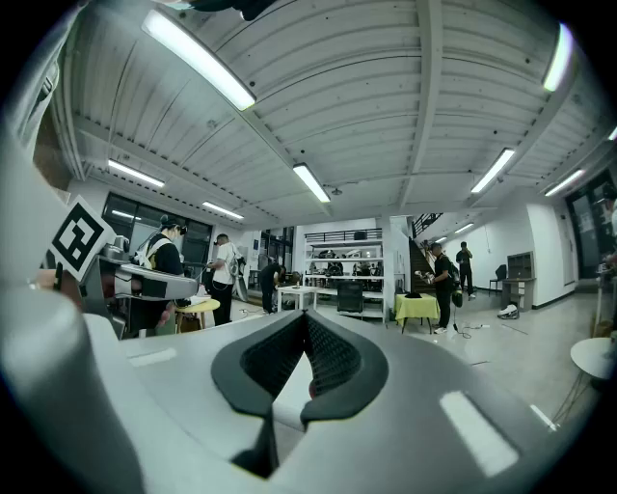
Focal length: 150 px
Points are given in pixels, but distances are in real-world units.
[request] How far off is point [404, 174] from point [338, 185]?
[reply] 128 cm
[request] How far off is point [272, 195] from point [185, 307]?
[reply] 295 cm
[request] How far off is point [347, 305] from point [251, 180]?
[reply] 316 cm
